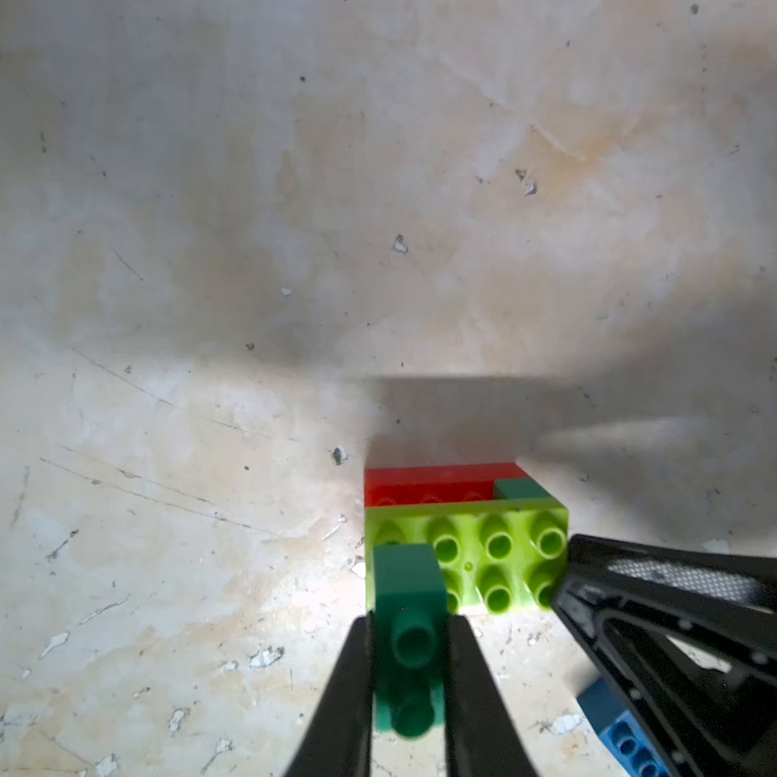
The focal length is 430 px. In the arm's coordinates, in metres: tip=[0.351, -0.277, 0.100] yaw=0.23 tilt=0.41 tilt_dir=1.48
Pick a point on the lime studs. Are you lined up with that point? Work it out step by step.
Lime studs: at (496, 551)
Spot straight below the gripper: (389, 502)
Offset right in the picture: about 0.029 m
Offset up in the picture: about 0.001 m
Picture right, in the arm's axes = (cos(yaw), sin(yaw)) = (cos(0.23), sin(0.23)) = (0.974, 0.228)
Picture up, in the arm's axes = (-sin(yaw), cos(yaw)) = (-0.228, 0.974)
Move = offset right * picture right + offset up * picture up = 0.029 * (0.974, 0.228) + 0.001 * (-0.228, 0.974) = (0.028, 0.008) m
New position = tip + move = (0.351, -0.277) + (0.028, 0.008) = (0.379, -0.269) m
Length of the move = sqrt(0.028^2 + 0.008^2) = 0.029 m
Lined up (within 0.02 m)? 0.029 >= 0.02, so no
